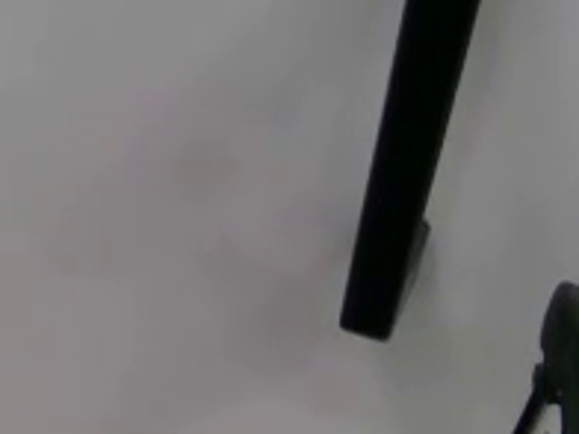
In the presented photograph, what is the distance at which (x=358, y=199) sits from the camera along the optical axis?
22.3cm

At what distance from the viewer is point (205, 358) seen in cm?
26.3

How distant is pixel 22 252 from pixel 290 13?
0.348 ft

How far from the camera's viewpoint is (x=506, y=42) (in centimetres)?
19.6

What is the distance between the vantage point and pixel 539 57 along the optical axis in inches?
7.72

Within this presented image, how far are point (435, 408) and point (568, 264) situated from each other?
54 mm

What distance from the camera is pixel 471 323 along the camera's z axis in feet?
0.772

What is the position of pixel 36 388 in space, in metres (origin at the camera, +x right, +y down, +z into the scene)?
(-0.079, 0.053, 0.291)

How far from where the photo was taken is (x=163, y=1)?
0.206 m

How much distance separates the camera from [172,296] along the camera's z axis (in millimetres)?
253

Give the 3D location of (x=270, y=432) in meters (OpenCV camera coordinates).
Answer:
(-0.006, 0.061, 0.273)

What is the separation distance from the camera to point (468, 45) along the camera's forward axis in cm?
18.2

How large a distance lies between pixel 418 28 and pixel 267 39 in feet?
0.118

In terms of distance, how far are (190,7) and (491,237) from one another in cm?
8.1

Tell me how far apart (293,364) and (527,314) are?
0.060 meters

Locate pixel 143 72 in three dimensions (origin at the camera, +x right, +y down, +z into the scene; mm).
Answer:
(-33, -32, 217)

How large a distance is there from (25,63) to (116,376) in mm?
99

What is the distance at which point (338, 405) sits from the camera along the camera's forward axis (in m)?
0.260
